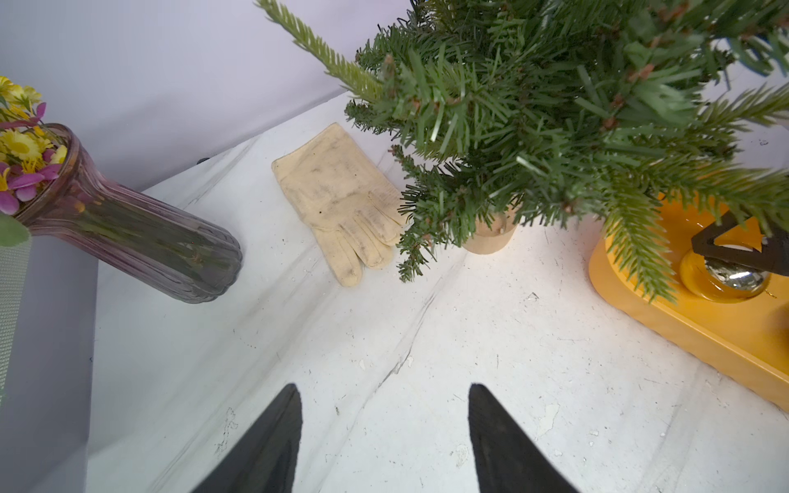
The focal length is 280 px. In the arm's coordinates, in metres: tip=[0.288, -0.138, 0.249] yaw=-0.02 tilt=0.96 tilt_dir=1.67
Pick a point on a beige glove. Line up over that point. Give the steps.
Beige glove: at (343, 197)
Going straight down, the gripper lands at: (425, 398)
Offset right in the image ≈ -0.103 m
Offset up in the image ≈ 0.245 m
Image right, in the arm's axes = (cos(yaw), sin(yaw)) = (cos(-0.02), sin(-0.02)) = (1.000, -0.020)
Image up, in the arm's axes = (-sin(yaw), cos(yaw)) = (0.020, 1.000)
Move = offset right × image right + offset up × image up = -0.103 × (1.000, -0.020) + 0.245 × (0.020, 1.000) = (-0.098, 0.247) m
Goal = tip + move = (0.288, -0.138) + (-0.098, 0.247) = (0.190, 0.109) m
Length of the move = √((-0.098)² + 0.247²) = 0.266 m
Lined up before the move (within 0.02 m)? 0.266 ≥ 0.02, so no
